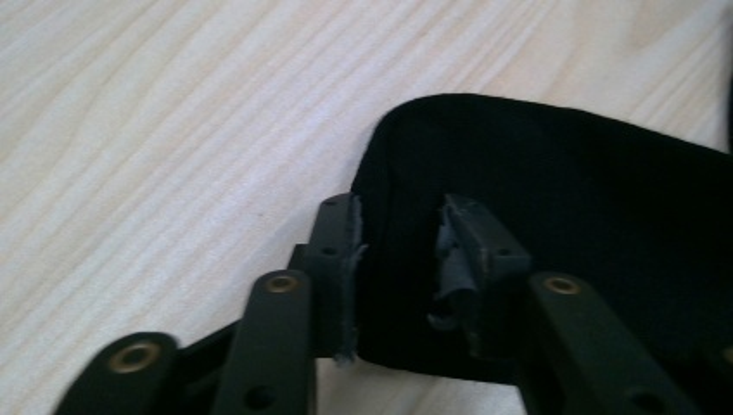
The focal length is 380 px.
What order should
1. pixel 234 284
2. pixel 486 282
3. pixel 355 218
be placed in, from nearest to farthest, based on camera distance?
1. pixel 486 282
2. pixel 355 218
3. pixel 234 284

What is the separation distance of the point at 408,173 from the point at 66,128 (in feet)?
0.370

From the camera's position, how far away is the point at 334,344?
0.072 m

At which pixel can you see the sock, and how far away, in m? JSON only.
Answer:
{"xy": [560, 189], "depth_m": 0.105}

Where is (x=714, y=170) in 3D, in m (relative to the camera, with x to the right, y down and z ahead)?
(0.097, -0.010, 0.104)

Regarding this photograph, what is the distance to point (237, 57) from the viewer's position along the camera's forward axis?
0.423 feet

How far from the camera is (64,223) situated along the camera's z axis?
115mm

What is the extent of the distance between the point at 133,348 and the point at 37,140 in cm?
10.5

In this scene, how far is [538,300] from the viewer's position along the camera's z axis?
0.064 metres

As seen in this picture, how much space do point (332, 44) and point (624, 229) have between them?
108mm

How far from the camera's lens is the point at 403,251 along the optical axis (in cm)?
9.8

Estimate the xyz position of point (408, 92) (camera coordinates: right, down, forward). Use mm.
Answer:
(14, -39, 128)

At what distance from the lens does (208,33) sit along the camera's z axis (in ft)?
0.430

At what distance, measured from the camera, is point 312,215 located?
11.8 centimetres

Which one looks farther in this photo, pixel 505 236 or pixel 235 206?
pixel 235 206

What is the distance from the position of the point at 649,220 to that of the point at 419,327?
0.231 ft

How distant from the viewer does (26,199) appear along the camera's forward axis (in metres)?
0.117

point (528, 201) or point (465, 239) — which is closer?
point (465, 239)
